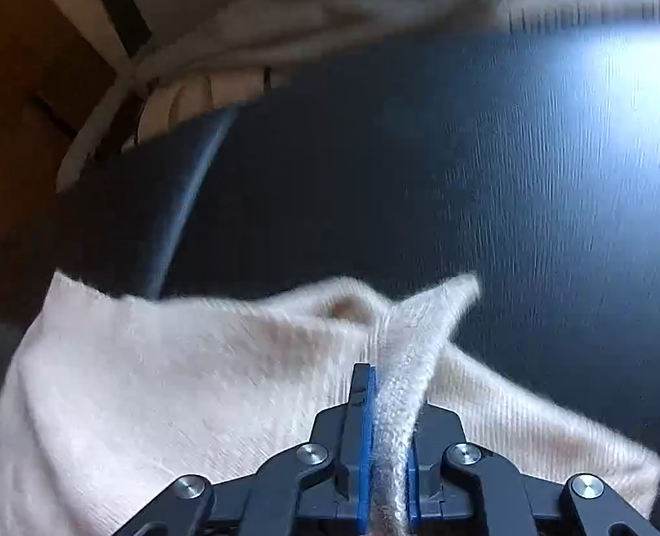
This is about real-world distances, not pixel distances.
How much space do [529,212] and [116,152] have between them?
86.3 centimetres

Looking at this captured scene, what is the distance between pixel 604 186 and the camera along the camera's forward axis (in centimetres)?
14.2

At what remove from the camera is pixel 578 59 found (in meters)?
0.180

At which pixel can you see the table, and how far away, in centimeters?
[641, 237], 12.5 centimeters

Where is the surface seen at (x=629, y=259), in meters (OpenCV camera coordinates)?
(0.117, -0.003, 0.125)

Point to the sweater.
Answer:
(157, 398)

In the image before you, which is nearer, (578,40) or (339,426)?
(339,426)

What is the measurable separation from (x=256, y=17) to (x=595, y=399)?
0.678m

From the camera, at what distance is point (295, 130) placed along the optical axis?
267 mm

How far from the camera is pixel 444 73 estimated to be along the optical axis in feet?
0.738

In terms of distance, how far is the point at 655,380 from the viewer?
0.101 meters

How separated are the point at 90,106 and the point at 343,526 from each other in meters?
1.503

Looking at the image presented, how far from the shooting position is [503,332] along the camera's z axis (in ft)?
0.458

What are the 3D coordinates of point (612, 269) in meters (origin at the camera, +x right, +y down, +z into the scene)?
(0.109, 0.001, 0.127)

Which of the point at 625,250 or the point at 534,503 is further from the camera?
the point at 625,250

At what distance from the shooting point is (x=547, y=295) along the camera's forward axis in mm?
137

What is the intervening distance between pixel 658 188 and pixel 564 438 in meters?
0.116

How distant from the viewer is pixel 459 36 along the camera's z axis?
238 millimetres

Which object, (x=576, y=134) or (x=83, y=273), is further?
(x=83, y=273)
